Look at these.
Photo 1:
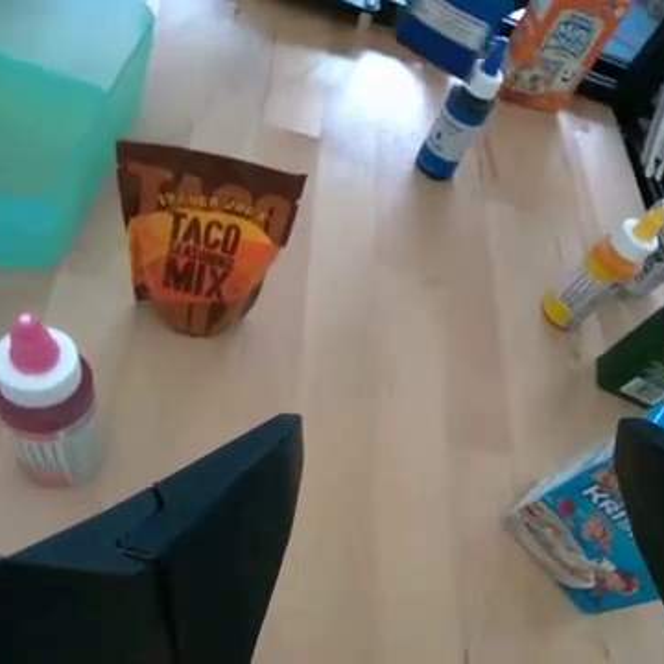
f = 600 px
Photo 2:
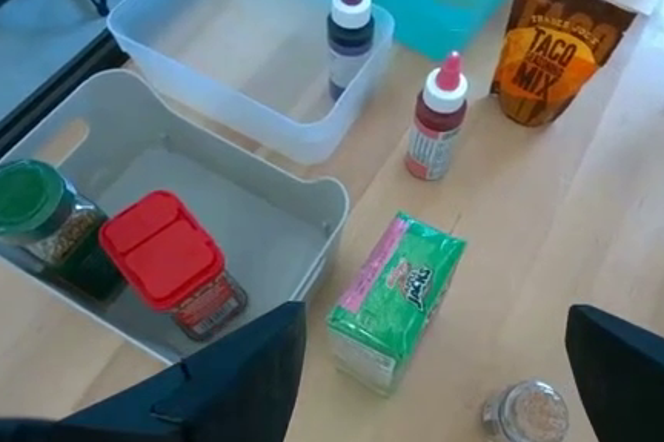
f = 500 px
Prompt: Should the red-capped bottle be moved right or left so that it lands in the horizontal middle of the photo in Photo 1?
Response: right

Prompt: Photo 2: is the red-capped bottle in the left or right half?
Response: right

